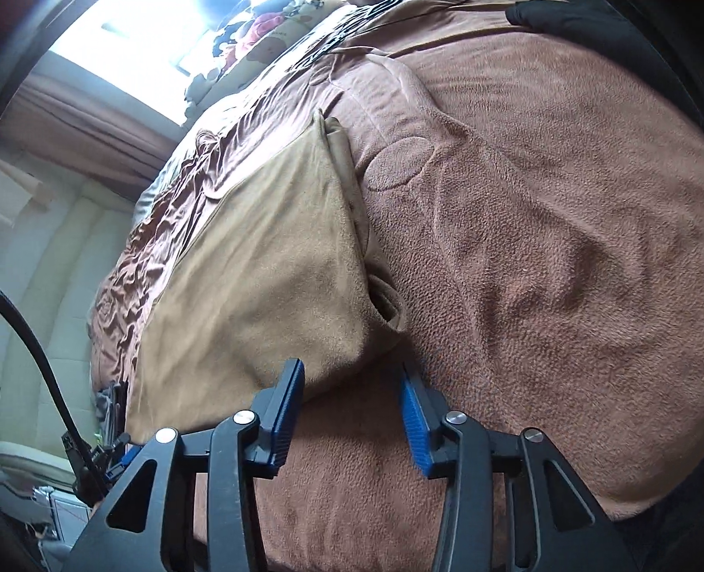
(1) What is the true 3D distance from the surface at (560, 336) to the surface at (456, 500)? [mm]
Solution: 84 millimeters
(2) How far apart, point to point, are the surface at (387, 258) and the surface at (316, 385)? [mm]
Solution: 83 millimeters
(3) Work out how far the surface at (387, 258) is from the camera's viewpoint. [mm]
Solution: 165 millimeters
